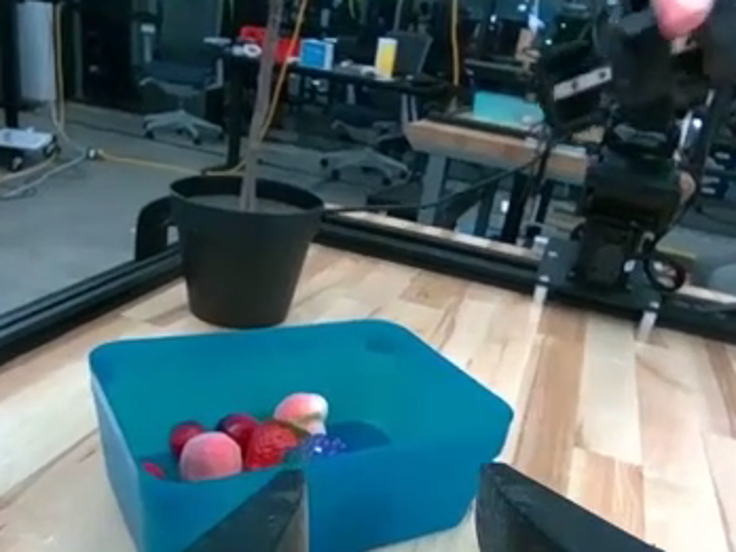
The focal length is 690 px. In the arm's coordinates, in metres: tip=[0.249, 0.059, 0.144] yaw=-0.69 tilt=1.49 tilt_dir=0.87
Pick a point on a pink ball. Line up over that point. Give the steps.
Pink ball: pixel (214, 457)
Where the gripper would land: below the picture
Error right in the picture ~ -0.048 m
Error up in the picture ~ 0.200 m
Picture right, in the arm's axes = (cos(yaw), sin(yaw)) = (cos(-0.69), sin(-0.69)) = (0.771, -0.637)
Picture up, in the arm's axes = (-sin(yaw), cos(yaw)) = (0.637, 0.771)
Move = error right * picture right + error up * picture up = -0.048 * (0.771, -0.637) + 0.200 * (0.637, 0.771) = (0.090, 0.185) m
New position = tip + move = (0.249, 0.059) + (0.090, 0.185) = (0.339, 0.244) m
Distance to move = sqrt(0.090**2 + 0.185**2) = 0.206 m
Lined up to begin with (within 0.02 m)? 0.206 >= 0.02, so no
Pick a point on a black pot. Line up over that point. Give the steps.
Black pot: pixel (246, 246)
Where the gripper would land: below the picture
Error right in the picture ~ -0.062 m
Error up in the picture ~ 0.411 m
Picture right, in the arm's axes = (cos(yaw), sin(yaw)) = (cos(-0.69), sin(-0.69)) = (0.771, -0.637)
Picture up, in the arm's axes = (-sin(yaw), cos(yaw)) = (0.637, 0.771)
Move = error right * picture right + error up * picture up = -0.062 * (0.771, -0.637) + 0.411 * (0.637, 0.771) = (0.214, 0.356) m
New position = tip + move = (0.249, 0.059) + (0.214, 0.356) = (0.463, 0.415) m
Distance to move = sqrt(0.214**2 + 0.356**2) = 0.415 m
Lined up to begin with (within 0.02 m)? 0.415 >= 0.02, so no
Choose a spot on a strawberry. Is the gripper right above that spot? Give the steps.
Strawberry: pixel (273, 440)
Where the gripper would land: below the picture
Error right in the picture ~ -0.020 m
Error up in the picture ~ 0.218 m
Picture right, in the arm's axes = (cos(yaw), sin(yaw)) = (cos(-0.69), sin(-0.69)) = (0.771, -0.637)
Picture up, in the arm's axes = (-sin(yaw), cos(yaw)) = (0.637, 0.771)
Move = error right * picture right + error up * picture up = -0.020 * (0.771, -0.637) + 0.218 * (0.637, 0.771) = (0.123, 0.181) m
New position = tip + move = (0.249, 0.059) + (0.123, 0.181) = (0.372, 0.240) m
Distance to move = sqrt(0.123**2 + 0.181**2) = 0.219 m
Lined up (within 0.02 m)? 0.219 >= 0.02, so no
